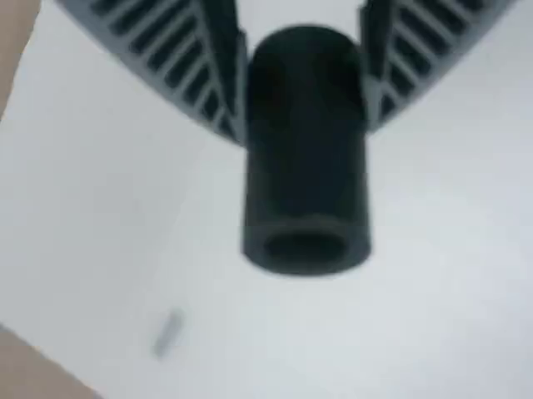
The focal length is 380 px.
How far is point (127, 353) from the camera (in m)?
0.294
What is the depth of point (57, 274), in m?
0.304
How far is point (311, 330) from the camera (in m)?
0.316
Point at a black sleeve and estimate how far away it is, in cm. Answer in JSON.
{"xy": [306, 166], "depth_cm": 10.1}
